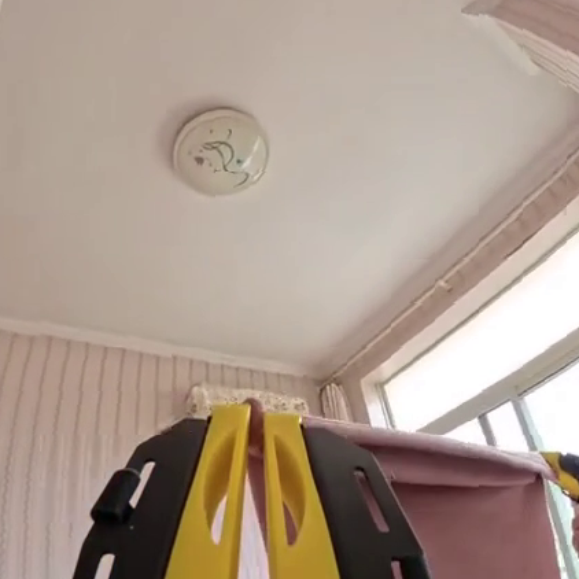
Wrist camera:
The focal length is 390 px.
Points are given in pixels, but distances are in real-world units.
- Tell me how far it is between point (47, 280) and point (275, 221).
- ~1.46 m
- Which has the lower depth value, point (47, 280) or point (104, 367)?
- point (47, 280)
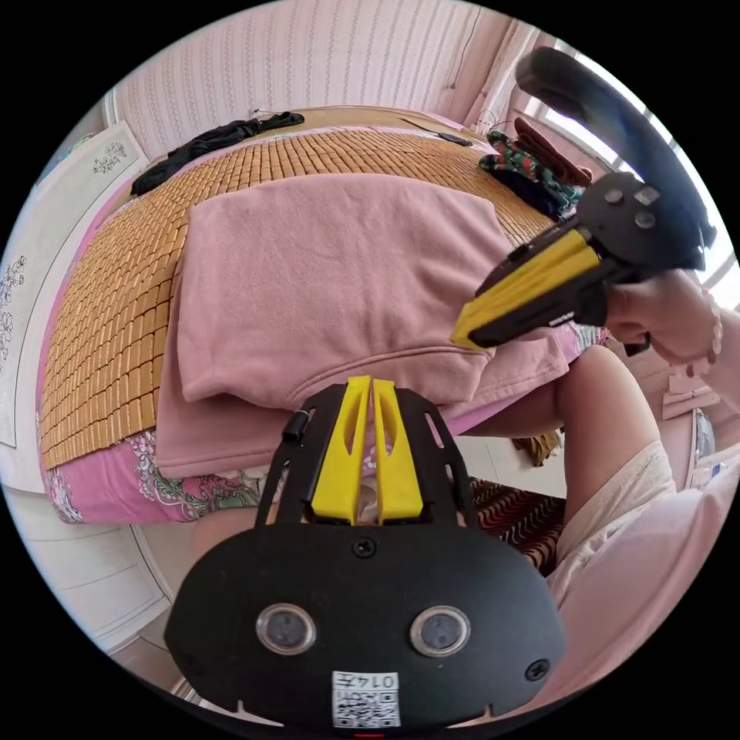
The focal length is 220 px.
- Tell me how far it is between point (315, 385) and point (408, 436).
- ~0.09 m
- Which has the lower depth value, point (197, 345) or point (423, 230)?
- point (197, 345)
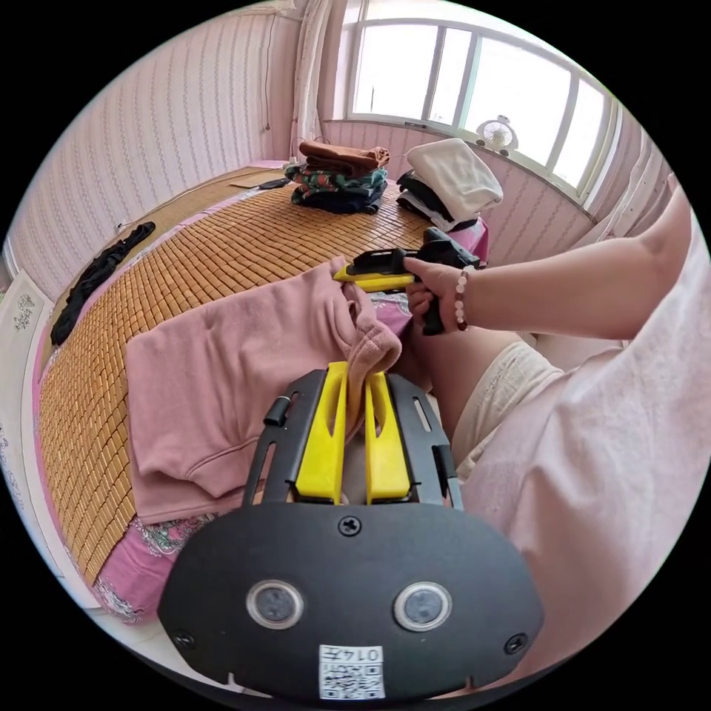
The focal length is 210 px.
- Tell me how far it is between point (451, 224) and point (369, 198).
- ~0.29 m
- Which has the lower depth value, point (326, 233) or point (187, 301)?
- point (187, 301)
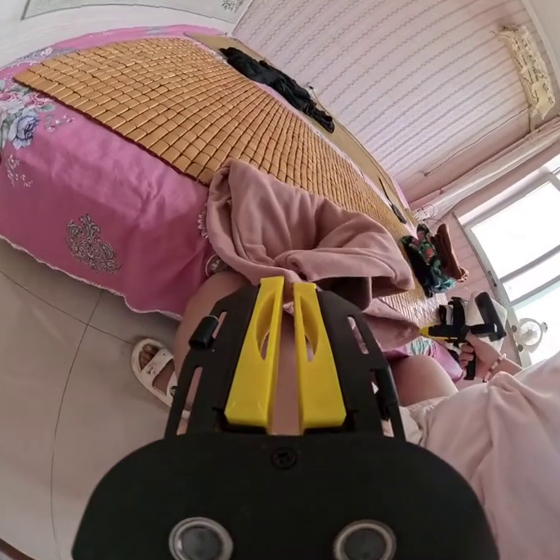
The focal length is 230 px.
- Tell me how far it is between point (392, 181) and point (350, 151).
- ~0.91 m
- Which has the lower depth value, point (198, 264) or point (350, 151)?
- point (198, 264)
